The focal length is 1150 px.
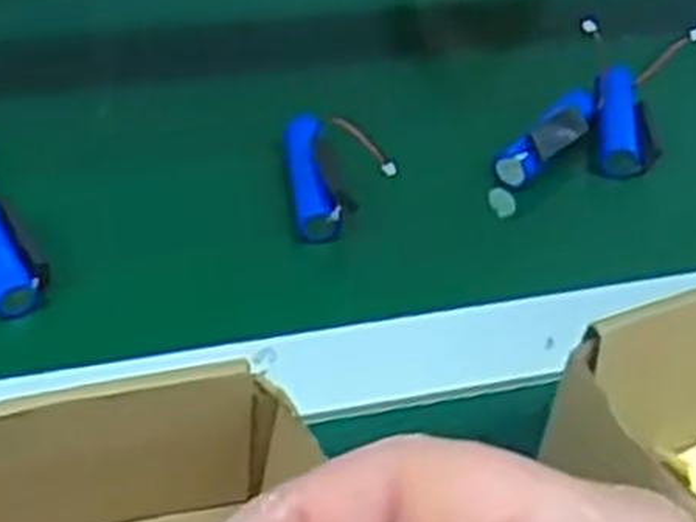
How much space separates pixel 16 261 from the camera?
438 millimetres

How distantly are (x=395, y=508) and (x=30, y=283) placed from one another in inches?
11.07

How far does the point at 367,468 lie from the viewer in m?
0.189

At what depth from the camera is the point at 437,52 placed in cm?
131.4

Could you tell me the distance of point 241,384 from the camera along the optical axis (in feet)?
1.151

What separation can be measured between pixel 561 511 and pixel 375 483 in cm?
3.1

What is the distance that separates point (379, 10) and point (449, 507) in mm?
1183

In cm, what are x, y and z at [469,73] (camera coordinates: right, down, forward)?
(13.7, -21.1, 131.0)

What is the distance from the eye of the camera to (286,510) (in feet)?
0.619

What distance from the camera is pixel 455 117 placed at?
134.2cm

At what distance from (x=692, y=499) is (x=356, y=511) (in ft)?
0.834

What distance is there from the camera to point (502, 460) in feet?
0.606

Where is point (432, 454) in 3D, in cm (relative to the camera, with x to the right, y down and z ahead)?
(1.4, 3.2, 18.8)

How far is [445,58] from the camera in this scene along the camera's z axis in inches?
51.74

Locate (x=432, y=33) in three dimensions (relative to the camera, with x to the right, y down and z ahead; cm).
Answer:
(9.5, -25.5, 130.1)

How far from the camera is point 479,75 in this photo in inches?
51.35
